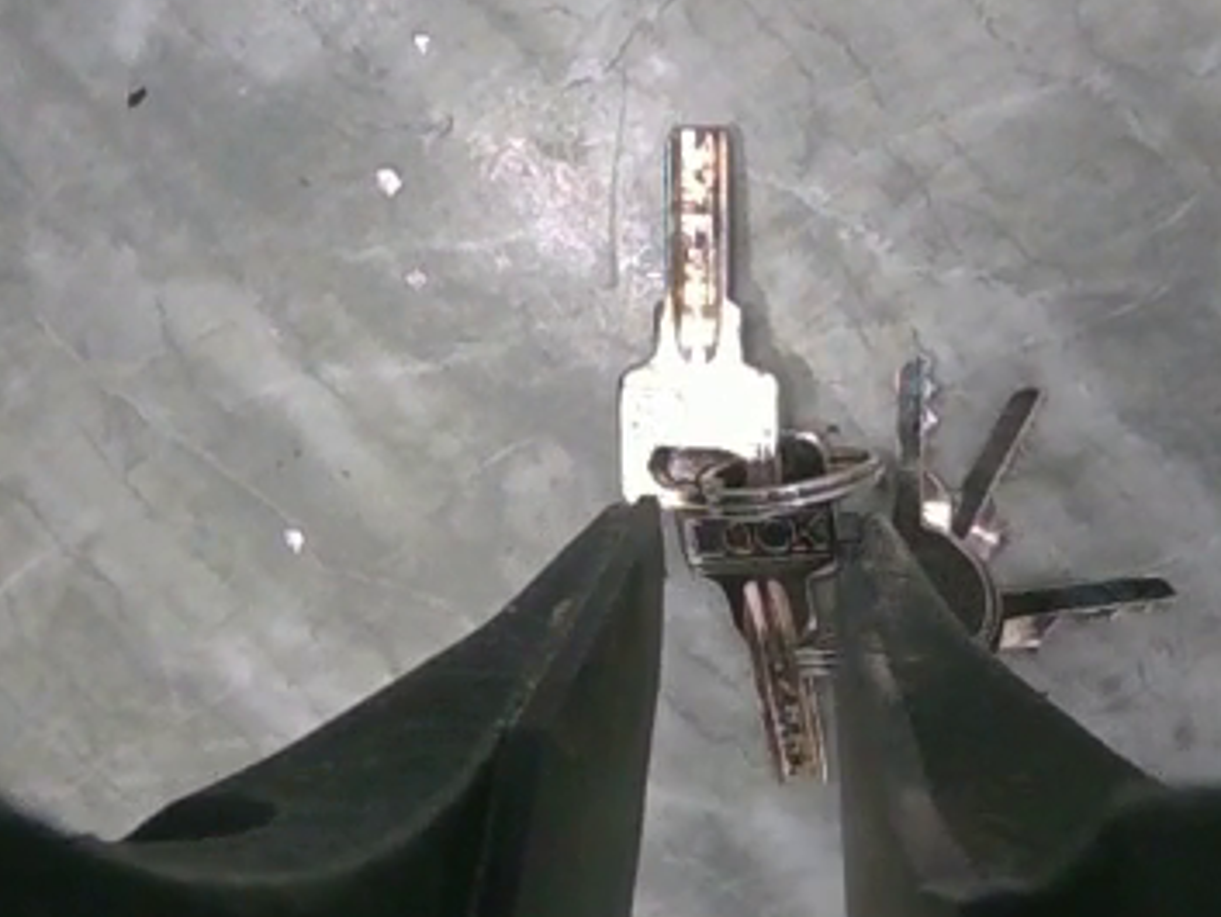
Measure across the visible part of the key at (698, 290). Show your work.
Physical size ≈ 3.4 cm
Endpoints: (698, 126), (698, 451)
Apparent size = 451 - 126 = 325 px
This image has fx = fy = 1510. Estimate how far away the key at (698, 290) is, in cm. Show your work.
Distance from the camera = focal length · physical size / apparent size = 1510 · 3.4 / 325 = 15.8 cm
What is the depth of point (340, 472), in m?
0.173
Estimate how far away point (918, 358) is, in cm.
15.6
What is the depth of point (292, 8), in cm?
16.2
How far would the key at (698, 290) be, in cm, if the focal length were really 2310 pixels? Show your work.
Distance from the camera = focal length · physical size / apparent size = 2310 · 3.4 / 325 = 24.2 cm
